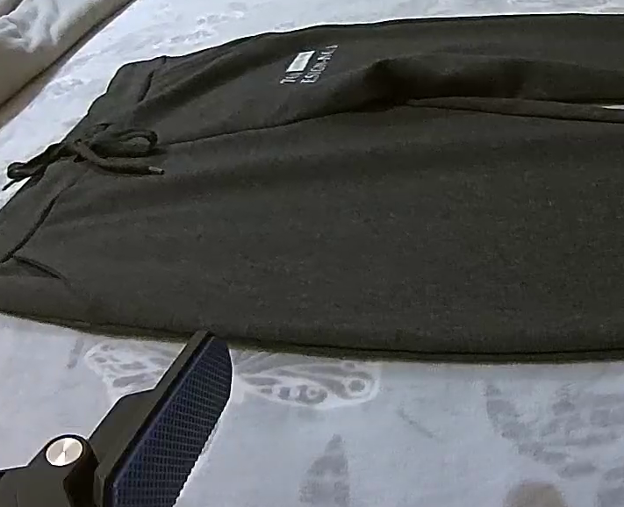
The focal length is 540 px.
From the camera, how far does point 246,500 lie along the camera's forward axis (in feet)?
0.622

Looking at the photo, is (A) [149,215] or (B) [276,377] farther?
(A) [149,215]

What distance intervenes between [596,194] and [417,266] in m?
0.102

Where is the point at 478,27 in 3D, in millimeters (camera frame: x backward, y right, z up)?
(-407, 133, 187)

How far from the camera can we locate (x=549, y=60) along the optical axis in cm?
33.0

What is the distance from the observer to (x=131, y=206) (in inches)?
13.22

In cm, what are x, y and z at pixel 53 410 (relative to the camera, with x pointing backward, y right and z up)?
(-24.1, -13.1, -7.8)

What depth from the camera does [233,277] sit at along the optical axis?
0.883ft

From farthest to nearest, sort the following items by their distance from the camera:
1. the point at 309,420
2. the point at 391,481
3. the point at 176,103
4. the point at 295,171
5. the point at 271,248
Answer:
1. the point at 176,103
2. the point at 295,171
3. the point at 271,248
4. the point at 309,420
5. the point at 391,481

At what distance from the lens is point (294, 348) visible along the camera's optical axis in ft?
0.782

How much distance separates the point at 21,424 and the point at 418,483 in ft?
0.634

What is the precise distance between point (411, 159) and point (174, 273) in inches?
5.74

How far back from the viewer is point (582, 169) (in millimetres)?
266

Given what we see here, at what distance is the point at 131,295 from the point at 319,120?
0.553 ft

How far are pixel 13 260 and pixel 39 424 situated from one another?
13.3 centimetres

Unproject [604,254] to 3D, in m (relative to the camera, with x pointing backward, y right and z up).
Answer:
(-0.223, 0.132, -0.003)

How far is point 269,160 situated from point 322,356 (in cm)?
14.2

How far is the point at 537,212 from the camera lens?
25.3 cm

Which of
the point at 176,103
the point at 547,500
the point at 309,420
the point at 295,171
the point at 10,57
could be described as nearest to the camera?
the point at 547,500

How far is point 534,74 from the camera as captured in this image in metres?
0.321

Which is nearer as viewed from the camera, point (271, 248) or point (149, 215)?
point (271, 248)

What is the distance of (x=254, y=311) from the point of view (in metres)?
0.249

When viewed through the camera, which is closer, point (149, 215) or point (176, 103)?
point (149, 215)
